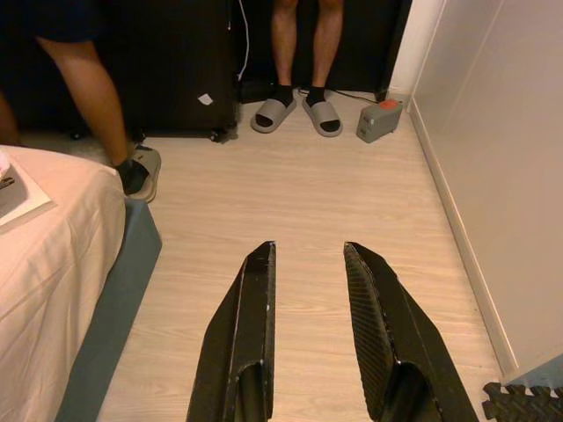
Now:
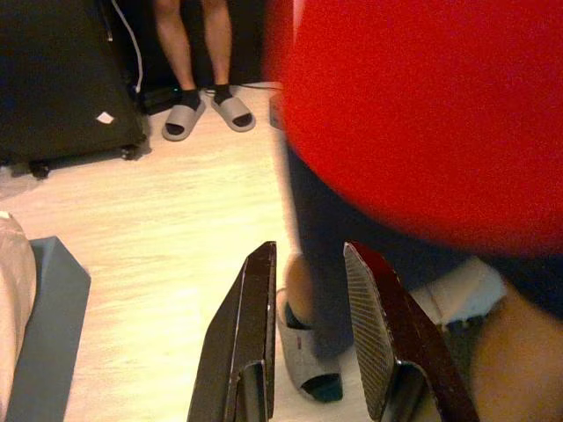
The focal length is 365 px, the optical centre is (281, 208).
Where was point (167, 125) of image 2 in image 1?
[257, 116]
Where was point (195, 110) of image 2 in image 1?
[286, 106]
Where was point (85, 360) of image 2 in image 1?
[144, 317]
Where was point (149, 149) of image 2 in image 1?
[236, 136]
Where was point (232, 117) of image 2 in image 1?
[321, 120]
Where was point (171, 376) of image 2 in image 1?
hidden
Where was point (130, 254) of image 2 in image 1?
[201, 231]
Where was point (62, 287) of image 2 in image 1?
[140, 247]
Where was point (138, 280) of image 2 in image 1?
[203, 256]
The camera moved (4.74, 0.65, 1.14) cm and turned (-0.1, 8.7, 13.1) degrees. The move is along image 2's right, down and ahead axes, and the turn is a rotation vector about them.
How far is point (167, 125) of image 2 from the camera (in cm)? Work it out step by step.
Same point in image 1: (257, 116)
Lens distortion: small
Corrected for the turn = (257, 116) rotated by (0.1, -8.7, -13.1) degrees = (180, 127)
Shift in x = 180 - 167 = 13 px
Pixels from centre = 180 - 281 = -101 px
Depth = (focal length * move right - pixels from centre * move ahead) / shift = (365 * 4.74 - (-101) * 1.14) / 13 = (1730.1 - (-115.14)) / 13 = 1845.24 / 13 = 141.9 cm
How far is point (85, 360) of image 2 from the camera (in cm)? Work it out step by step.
Same point in image 1: (144, 317)
Lens distortion: small
Corrected for the turn = (144, 317) rotated by (0.1, -8.7, -13.1) degrees = (108, 360)
Shift in x = 108 - 85 = 23 px
Pixels from centre = 108 - 281 = -173 px
Depth = (focal length * move right - pixels from centre * move ahead) / shift = (365 * 4.74 - (-173) * 1.14) / 23 = (1730.1 - (-197.22)) / 23 = 1927.32 / 23 = 83.8 cm
